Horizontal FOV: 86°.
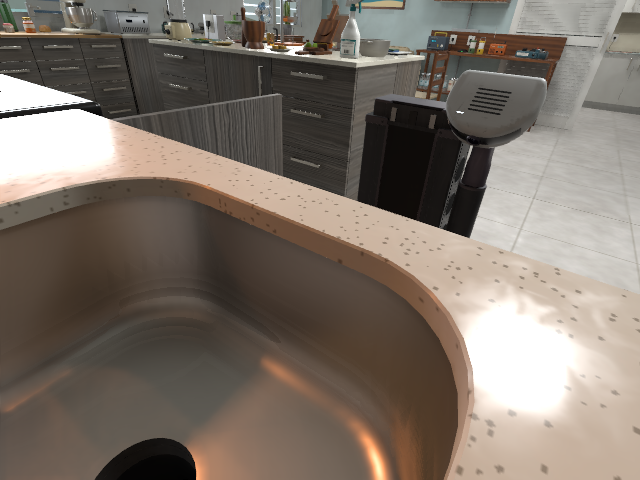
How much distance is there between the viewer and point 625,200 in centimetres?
269.3

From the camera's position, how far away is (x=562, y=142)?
4.087 meters

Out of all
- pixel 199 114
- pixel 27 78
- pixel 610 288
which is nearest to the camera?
pixel 610 288

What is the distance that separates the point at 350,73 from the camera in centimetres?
168.8

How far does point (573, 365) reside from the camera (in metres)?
0.182

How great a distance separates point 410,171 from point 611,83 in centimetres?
742.8

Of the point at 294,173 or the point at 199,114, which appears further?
the point at 294,173

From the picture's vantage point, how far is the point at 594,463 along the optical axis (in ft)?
0.462

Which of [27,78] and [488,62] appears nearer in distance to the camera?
[27,78]

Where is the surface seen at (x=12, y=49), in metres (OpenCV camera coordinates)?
(-2.315, -1.434, 2.585)

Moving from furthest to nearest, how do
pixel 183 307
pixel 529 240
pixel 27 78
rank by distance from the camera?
pixel 27 78 > pixel 529 240 > pixel 183 307

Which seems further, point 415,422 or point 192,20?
point 192,20

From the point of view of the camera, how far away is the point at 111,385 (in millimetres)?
365

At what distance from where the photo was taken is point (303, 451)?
1.041 ft

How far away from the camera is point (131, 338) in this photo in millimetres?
418

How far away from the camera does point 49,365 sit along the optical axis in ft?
1.223

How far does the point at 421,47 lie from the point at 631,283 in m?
4.735

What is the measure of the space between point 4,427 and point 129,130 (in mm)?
388

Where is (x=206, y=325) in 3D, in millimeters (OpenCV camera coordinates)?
(-145, 109, 437)

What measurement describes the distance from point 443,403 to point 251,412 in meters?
0.207

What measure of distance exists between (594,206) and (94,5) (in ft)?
15.592

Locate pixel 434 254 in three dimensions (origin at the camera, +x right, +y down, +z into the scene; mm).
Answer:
(89, 11, 266)

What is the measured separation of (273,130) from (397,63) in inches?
53.70
